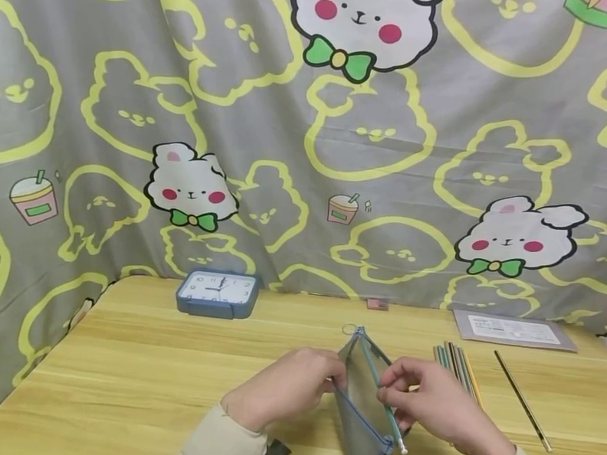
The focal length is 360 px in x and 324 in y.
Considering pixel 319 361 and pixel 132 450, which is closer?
pixel 319 361

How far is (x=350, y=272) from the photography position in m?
0.717

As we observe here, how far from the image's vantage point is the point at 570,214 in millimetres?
578

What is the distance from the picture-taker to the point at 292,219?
0.663m

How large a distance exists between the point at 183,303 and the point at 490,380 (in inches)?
22.32

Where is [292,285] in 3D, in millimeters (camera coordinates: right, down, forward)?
(-23, 137, 762)

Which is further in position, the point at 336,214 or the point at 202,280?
the point at 202,280

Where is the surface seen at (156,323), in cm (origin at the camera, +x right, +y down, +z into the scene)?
(-27.3, 19.8, 67.6)

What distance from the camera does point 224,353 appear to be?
620mm

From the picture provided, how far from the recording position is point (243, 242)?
0.734 metres

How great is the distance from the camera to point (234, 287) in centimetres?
73.2

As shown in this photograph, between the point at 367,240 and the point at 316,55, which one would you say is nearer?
the point at 316,55

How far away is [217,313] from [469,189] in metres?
0.519

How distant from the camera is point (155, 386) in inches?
22.15

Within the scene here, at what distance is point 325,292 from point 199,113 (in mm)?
456

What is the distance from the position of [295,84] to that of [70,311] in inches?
22.35

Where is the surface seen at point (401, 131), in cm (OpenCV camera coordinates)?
(15.4, -16.6, 55.0)

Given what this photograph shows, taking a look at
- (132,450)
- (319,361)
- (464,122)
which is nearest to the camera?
(319,361)

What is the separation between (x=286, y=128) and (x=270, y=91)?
0.064 meters

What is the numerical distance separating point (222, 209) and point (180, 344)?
0.275 metres

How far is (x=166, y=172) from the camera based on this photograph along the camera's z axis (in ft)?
2.097

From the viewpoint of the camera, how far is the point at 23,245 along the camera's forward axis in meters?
0.536

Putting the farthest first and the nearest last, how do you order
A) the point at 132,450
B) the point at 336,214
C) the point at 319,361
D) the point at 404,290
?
the point at 404,290, the point at 336,214, the point at 132,450, the point at 319,361
